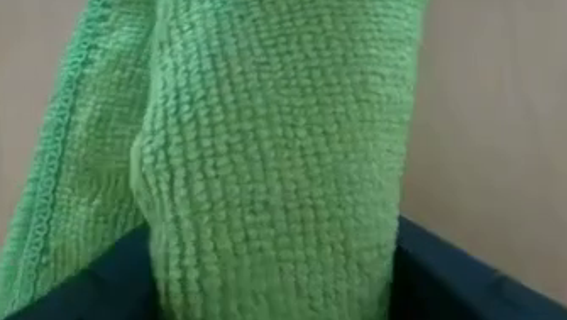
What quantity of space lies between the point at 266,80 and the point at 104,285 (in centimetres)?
3.5

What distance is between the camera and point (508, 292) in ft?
0.239

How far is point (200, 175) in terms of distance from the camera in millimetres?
75

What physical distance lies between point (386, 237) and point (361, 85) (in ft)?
0.073

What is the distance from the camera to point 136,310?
63 mm

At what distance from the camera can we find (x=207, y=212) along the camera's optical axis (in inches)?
2.93

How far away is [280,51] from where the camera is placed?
0.259 feet

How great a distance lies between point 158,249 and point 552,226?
7.1 cm

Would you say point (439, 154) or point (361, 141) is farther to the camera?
point (439, 154)

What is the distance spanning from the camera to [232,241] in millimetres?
74

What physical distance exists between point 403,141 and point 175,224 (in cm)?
3.7

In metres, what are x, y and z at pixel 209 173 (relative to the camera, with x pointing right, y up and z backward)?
(-0.010, -0.002, -0.075)

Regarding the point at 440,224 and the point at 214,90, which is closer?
the point at 214,90

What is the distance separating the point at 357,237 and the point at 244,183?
18mm

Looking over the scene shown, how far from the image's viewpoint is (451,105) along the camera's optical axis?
0.350ft

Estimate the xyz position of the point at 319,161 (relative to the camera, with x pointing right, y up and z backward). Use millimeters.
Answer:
(5, 0, -78)

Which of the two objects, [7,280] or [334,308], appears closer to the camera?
[334,308]

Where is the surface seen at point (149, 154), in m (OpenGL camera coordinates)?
(-0.020, 0.001, -0.079)

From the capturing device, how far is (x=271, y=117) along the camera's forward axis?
77 millimetres

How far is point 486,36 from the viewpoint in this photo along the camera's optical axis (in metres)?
0.106

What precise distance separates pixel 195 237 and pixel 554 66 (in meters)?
0.074
